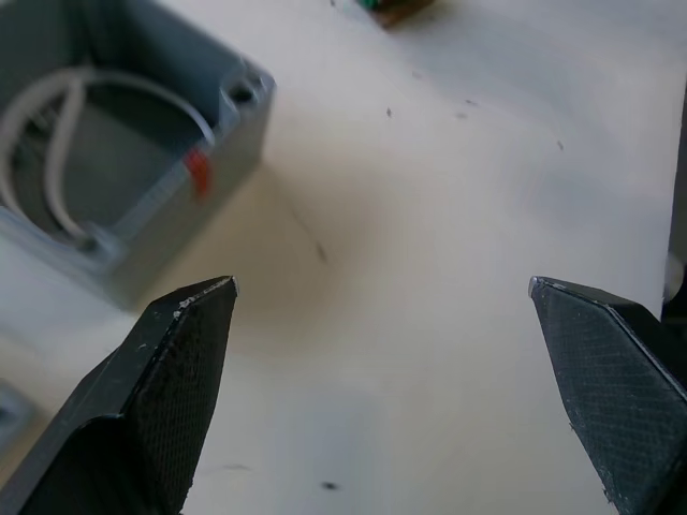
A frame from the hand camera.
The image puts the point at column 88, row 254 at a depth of 0.096 meters.
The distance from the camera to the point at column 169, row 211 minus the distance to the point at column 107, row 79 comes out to -0.047 meters.
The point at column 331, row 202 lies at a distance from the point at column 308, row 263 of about 0.029 meters.
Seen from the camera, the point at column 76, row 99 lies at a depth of 0.156 meters.
